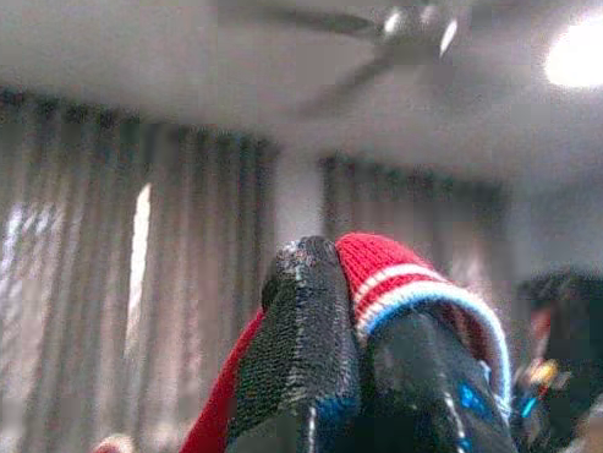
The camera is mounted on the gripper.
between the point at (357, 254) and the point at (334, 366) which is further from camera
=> the point at (357, 254)
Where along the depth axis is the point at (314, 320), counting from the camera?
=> 6.3 centimeters
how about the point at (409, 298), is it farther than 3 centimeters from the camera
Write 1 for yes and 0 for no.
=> 1
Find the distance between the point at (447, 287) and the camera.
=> 7.0 centimeters
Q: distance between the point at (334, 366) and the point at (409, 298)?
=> 1.5 centimeters
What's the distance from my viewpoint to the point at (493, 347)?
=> 7.3 centimeters
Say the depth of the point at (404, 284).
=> 6.9 centimeters
